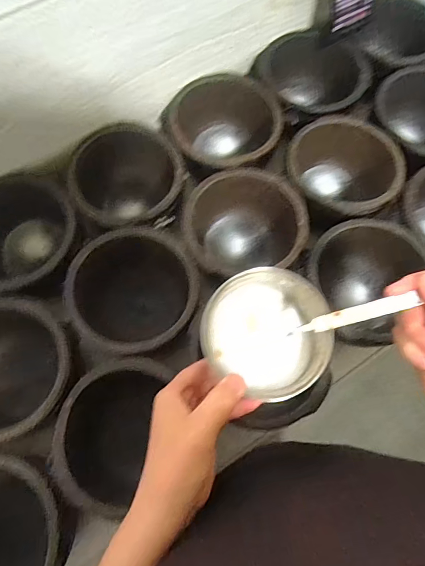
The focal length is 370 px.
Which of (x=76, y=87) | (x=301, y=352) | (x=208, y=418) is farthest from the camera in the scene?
(x=76, y=87)

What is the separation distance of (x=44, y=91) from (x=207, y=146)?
0.742 feet

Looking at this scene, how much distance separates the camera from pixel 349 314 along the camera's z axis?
290 mm

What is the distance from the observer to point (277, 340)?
1.081ft

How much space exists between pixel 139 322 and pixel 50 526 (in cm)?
22.7

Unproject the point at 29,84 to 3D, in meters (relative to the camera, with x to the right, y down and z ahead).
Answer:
(-0.191, -0.208, 0.384)

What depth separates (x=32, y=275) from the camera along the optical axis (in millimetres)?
432

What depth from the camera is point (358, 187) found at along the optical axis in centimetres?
54.0

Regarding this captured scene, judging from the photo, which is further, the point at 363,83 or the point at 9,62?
the point at 363,83

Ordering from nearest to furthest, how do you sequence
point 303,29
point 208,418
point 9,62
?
point 208,418, point 9,62, point 303,29

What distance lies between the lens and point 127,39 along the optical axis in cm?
40.6

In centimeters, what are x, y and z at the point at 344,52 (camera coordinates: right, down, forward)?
(18.5, -32.3, 51.2)

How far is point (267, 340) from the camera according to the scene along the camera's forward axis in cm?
32.9

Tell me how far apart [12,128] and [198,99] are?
254 mm

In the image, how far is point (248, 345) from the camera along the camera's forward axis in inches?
12.77

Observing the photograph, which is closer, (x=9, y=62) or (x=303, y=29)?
(x=9, y=62)

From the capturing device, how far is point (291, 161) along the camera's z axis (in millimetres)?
453

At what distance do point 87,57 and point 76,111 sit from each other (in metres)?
0.070

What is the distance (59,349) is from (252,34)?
0.463 metres

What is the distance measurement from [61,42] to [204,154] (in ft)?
0.754

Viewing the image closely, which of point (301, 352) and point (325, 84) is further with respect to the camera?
point (325, 84)

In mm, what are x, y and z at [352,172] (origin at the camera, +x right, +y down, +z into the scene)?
(207, -163, 543)

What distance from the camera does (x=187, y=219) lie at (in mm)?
430
